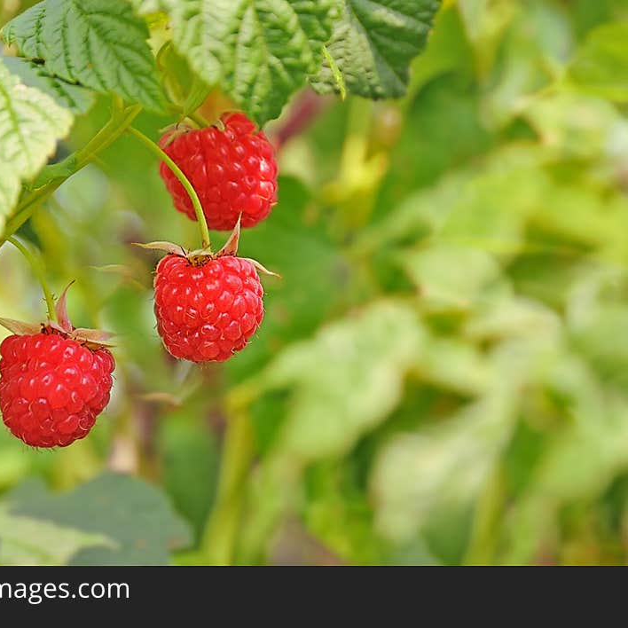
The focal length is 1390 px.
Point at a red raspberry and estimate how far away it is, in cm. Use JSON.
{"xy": [223, 172], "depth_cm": 22.0}
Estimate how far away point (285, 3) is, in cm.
19.6
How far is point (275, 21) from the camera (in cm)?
19.5
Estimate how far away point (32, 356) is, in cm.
22.2
